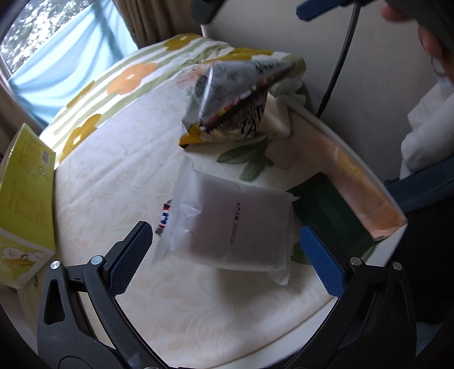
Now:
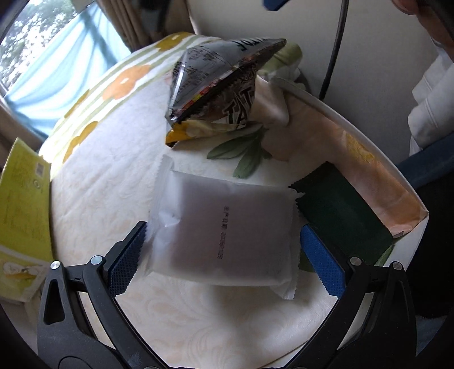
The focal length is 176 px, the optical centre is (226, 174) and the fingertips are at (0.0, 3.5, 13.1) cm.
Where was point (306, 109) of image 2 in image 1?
[306, 126]
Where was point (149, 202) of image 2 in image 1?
[161, 197]
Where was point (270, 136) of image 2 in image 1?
[273, 147]
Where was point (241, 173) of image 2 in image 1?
[246, 177]
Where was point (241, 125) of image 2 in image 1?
[250, 135]
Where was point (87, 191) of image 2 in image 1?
[96, 182]
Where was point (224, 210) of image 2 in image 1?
[237, 205]
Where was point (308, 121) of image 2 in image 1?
[307, 136]
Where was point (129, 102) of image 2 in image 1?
[141, 100]
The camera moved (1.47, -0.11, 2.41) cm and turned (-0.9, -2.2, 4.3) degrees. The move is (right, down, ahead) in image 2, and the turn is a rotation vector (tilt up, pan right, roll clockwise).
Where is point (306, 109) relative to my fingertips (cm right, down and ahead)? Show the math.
Match in image 1: (306, 126)
Lens distortion: too large to triangulate
Depth by eye ≈ 14.5 cm
Right of the camera ≈ 7.5 cm
Down from the camera ≈ -6.2 cm
From the fingertips = (right, down, depth) − fingertips = (7.5, -6.2, 14.5) − (0.0, 3.5, 13.1) = (7.5, -9.7, 1.4) cm
Between the fingers? no
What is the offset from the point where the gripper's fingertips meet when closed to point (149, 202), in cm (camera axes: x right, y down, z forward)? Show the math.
Match in image 1: (161, 197)
Lens distortion: too large to triangulate
Depth by eye ≈ 15.9 cm
Right of the camera ≈ -7.6 cm
Down from the camera ≈ 2.7 cm
From the fingertips = (right, down, depth) − fingertips = (-7.6, 2.7, 15.9) − (0.0, 3.5, 13.1) = (-7.6, -0.8, 2.8) cm
Between the fingers? no
